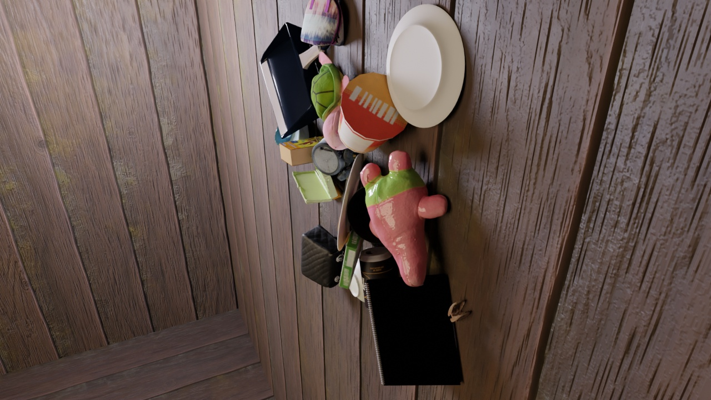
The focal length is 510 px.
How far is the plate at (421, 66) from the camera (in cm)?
80.7
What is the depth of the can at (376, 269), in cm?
109.8
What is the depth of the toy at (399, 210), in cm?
90.4
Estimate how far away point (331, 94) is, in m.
1.07
